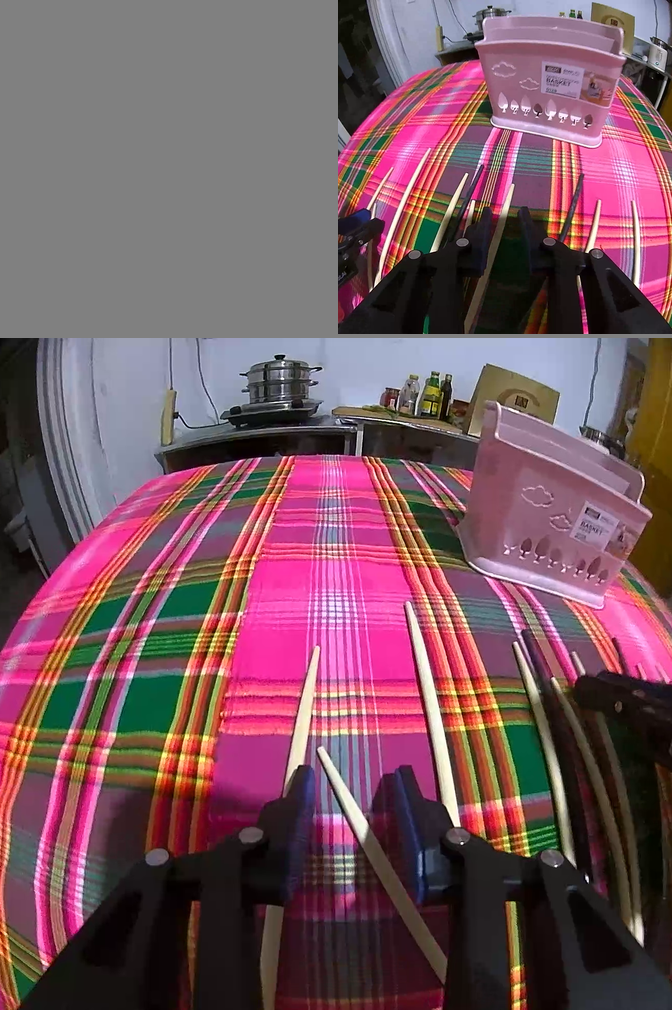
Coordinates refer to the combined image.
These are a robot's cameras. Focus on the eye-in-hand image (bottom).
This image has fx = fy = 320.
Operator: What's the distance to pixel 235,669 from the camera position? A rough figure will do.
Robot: Maybe 16 cm.
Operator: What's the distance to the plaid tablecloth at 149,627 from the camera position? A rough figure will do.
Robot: Maybe 18 cm.
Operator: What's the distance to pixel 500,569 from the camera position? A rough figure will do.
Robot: Maybe 22 cm.
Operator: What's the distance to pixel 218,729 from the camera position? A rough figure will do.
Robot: Maybe 14 cm.
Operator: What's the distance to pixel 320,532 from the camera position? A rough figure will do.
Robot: Maybe 25 cm.
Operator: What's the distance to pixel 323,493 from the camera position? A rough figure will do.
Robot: Maybe 31 cm.
